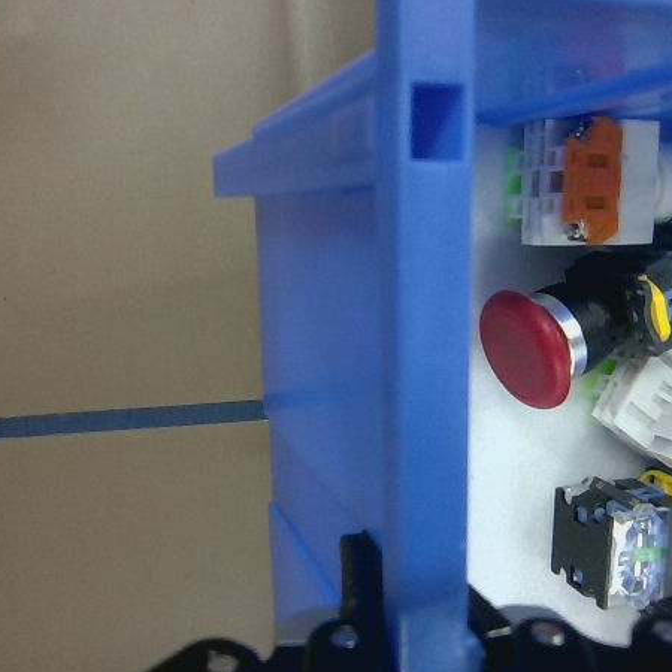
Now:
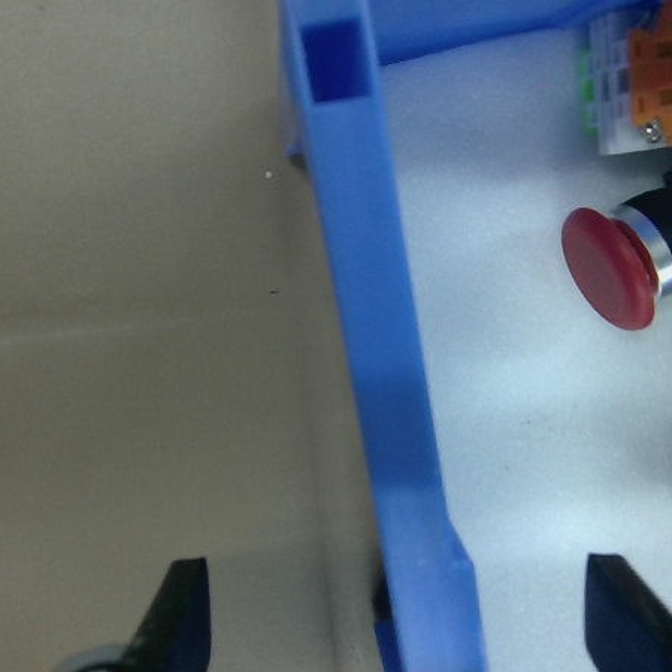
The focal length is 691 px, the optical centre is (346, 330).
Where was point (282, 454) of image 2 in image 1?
[255, 24]
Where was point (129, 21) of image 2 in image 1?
out of view
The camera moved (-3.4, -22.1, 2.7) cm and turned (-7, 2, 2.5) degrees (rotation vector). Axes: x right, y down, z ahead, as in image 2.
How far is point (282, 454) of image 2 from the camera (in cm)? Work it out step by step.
Match in image 1: (255, 24)
Lens distortion: small
Corrected for the turn = (255, 24) rotated by (7, -2, -2.5) degrees = (207, -80)
Disparity in y = -80 - 454 = -534 px
Pixels from centre = -80 - 330 = -410 px
Depth = (focal length * move down - pixels from centre * move ahead) / disparity = (691 * (-22.1) - (-410) * 2.7) / (-534) = (-15271.1 - (-1107)) / (-534) = -14164.1 / (-534) = 26.5 cm
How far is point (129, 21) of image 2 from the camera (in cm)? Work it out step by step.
Match in image 1: out of view, so can't triangulate
Depth ~ 22.8 cm
